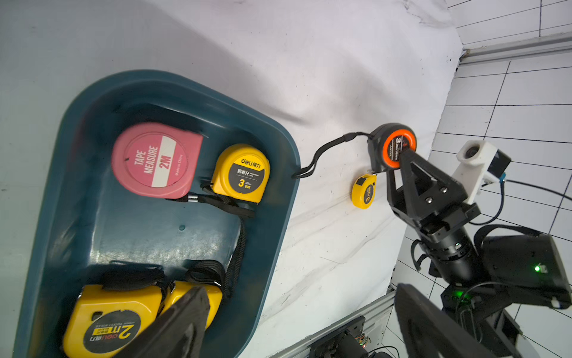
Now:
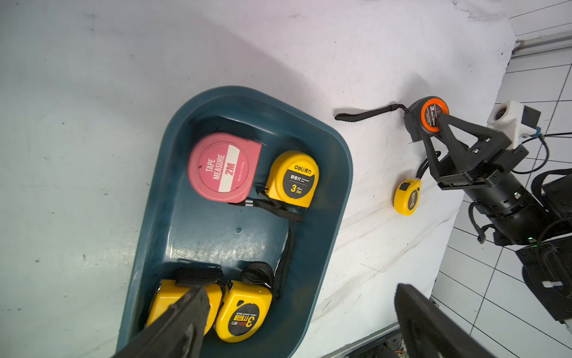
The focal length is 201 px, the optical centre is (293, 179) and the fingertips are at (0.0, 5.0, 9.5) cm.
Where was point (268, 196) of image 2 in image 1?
[214, 191]
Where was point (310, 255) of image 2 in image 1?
[261, 252]
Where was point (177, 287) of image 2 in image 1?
[105, 292]
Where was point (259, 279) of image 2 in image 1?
[207, 278]
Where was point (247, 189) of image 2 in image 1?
[187, 184]
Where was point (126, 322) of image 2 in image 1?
[22, 336]
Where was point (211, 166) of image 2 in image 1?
[142, 159]
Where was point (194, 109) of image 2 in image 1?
[102, 93]
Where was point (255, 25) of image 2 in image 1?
[195, 8]
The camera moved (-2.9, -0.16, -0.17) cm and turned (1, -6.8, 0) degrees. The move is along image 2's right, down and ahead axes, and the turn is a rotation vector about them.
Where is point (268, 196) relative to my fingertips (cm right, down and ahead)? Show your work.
Match in image 1: (214, 191)
Lens distortion: small
Corrected for the turn = (214, 191) rotated by (-1, 6.8, 0) degrees = (240, 194)
Disparity in x = 240 − 268 = -28 px
Pixels from centre = 240 − 293 = -53 px
Depth = (focal length × move right − pixels from centre × move ahead) ÷ disparity = (201 × (-2.9) − (-53) × (-0.17)) ÷ (-28) = (-582.9 − 9.01) ÷ (-28) = -591.91 ÷ (-28) = 21.1 cm
Right of the camera = (x − centre x) × depth ÷ focal length = (268 − 293) × 21.1 ÷ 201 = -2.6 cm
Down from the camera = (y − centre y) × depth ÷ focal length = (196 − 179) × 21.1 ÷ 201 = 1.8 cm
Offset = (right, down, depth) − fingertips = (-2.6, 1.8, 21.1) − (0.0, 5.0, 9.5) = (-2.6, -3.2, 11.6) cm
Between the fingers? no
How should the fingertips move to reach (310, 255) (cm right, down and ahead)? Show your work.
Match in image 1: (261, 252)
Lens distortion: small
Corrected for the turn = (261, 252) rotated by (-1, 6.8, 0) degrees = (285, 255)
Disparity in x = 285 − 310 = -25 px
Pixels from centre = 285 − 293 = -8 px
Depth = (focal length × move right − pixels from centre × move ahead) ÷ disparity = (201 × (-2.9) − (-8) × (-0.17)) ÷ (-25) = (-582.9 − 1.36) ÷ (-25) = -584.26 ÷ (-25) = 23.4 cm
Right of the camera ≈ 2.0 cm
Down from the camera ≈ 8.3 cm
Offset = (right, down, depth) − fingertips = (2.0, 8.3, 23.4) − (0.0, 5.0, 9.5) = (2.0, 3.3, 13.9) cm
Between the fingers? no
